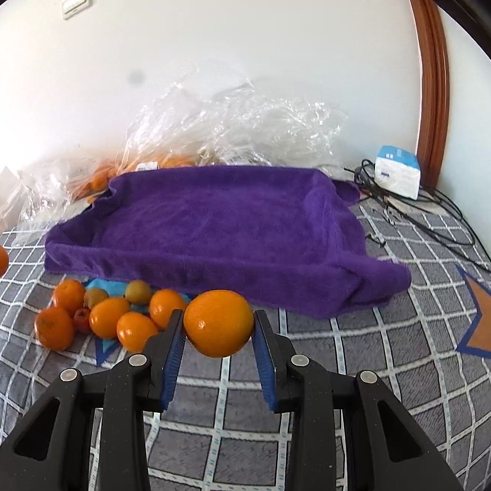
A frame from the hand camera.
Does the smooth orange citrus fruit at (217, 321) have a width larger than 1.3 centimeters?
Yes.
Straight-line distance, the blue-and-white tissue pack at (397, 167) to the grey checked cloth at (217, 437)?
43.2 centimeters.
